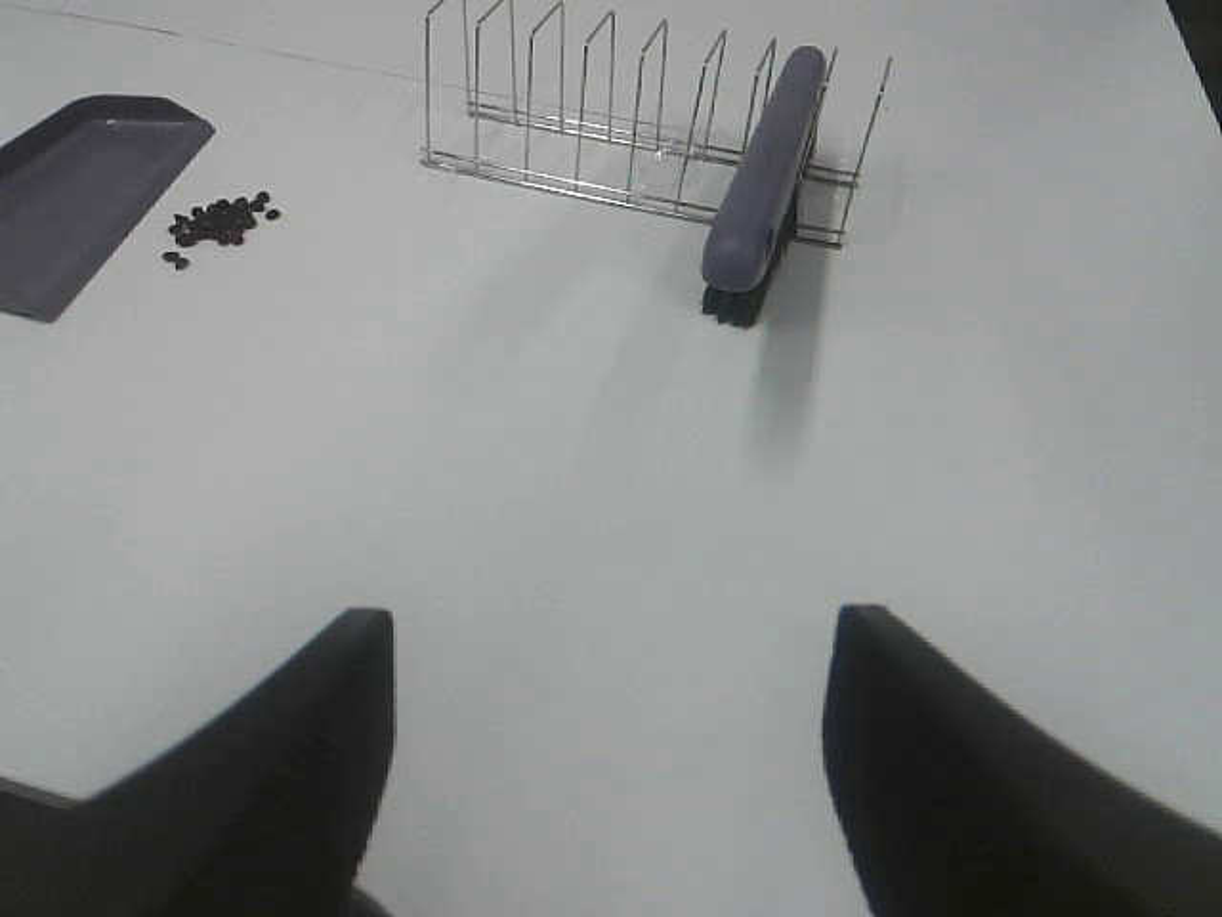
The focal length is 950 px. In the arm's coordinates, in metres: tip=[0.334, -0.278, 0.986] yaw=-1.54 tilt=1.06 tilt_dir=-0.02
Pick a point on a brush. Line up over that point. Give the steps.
Brush: at (764, 172)
Where the gripper would land: below the image
Offset right in the image ≈ 0.097 m
Offset up in the image ≈ 0.340 m
Image right, in the arm's axes = (cos(yaw), sin(yaw)) = (cos(-1.54), sin(-1.54)) = (0.031, -1.000)
Image up, in the arm's axes = (-sin(yaw), cos(yaw)) = (1.000, 0.031)
Move = offset right × image right + offset up × image up = 0.097 × (0.031, -1.000) + 0.340 × (1.000, 0.031) = (0.343, -0.086) m
Target = tip + move = (0.334, -0.278) + (0.343, -0.086) = (0.677, -0.364) m
Length of the move = √(0.343² + (-0.086)²) = 0.354 m
Lined up already (within 0.02 m)? 0.354 ≥ 0.02, so no
